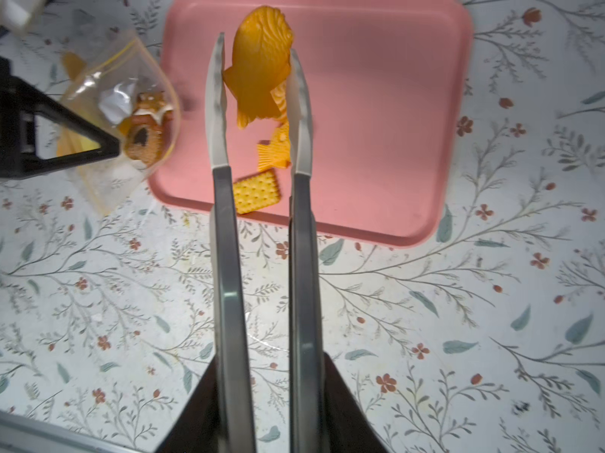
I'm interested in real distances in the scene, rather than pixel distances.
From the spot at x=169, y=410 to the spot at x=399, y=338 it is 27.2cm.
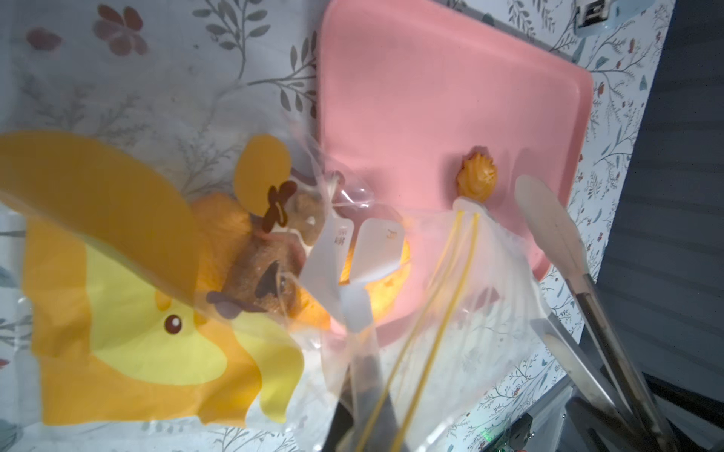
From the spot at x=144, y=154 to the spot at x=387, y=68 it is 13.1cm.
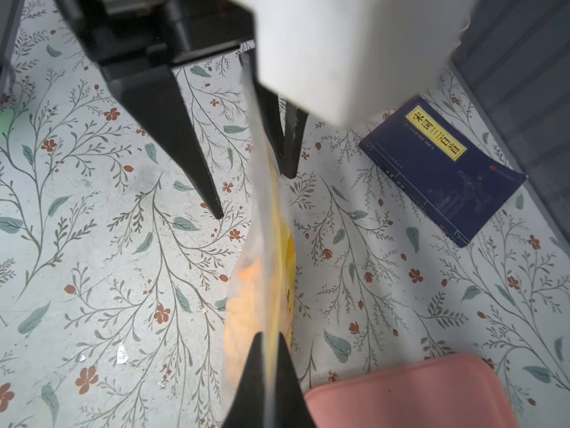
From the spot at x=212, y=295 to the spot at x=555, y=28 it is 56.0cm.
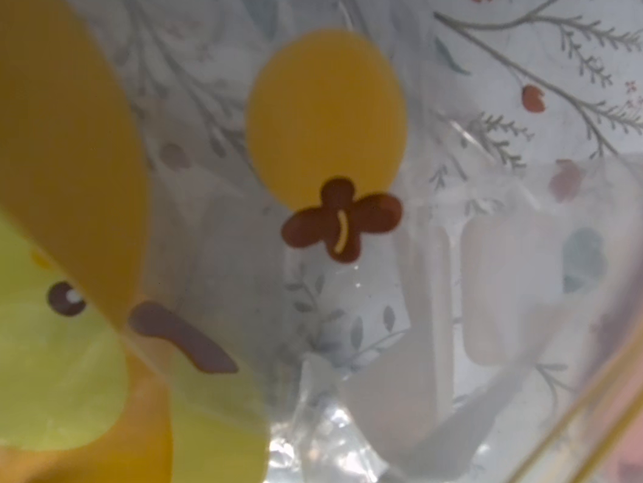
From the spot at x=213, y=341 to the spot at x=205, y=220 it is 2.8cm.
